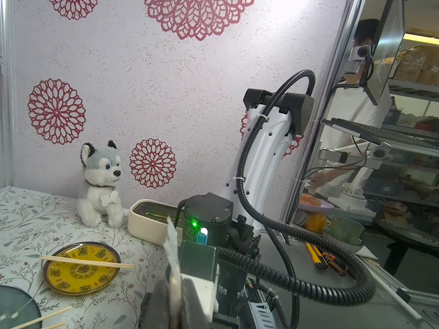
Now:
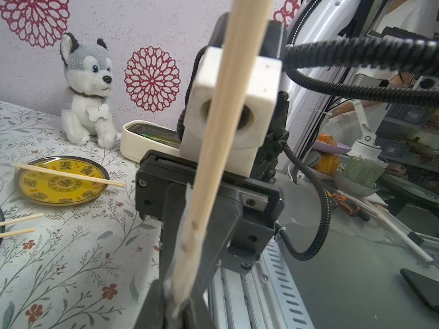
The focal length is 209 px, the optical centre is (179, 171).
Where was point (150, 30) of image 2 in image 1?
[150, 127]
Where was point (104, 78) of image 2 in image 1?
[115, 172]
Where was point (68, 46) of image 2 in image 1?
[87, 152]
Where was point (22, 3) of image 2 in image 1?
[49, 115]
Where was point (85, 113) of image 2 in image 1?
[98, 200]
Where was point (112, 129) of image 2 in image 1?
[121, 209]
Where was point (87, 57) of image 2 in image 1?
[101, 159]
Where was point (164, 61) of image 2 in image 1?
[162, 148]
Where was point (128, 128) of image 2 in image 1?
[134, 208]
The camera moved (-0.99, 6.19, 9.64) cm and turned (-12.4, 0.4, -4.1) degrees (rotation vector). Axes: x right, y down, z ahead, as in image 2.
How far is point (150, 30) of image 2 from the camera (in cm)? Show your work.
Match in image 1: (150, 127)
Lens distortion: small, but non-square pixels can throw off triangulation
Depth by eye ≈ 56.8 cm
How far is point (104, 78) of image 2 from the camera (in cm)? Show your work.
Match in image 1: (115, 172)
Lens distortion: small, but non-square pixels can throw off triangulation
Depth by eye ≈ 46.5 cm
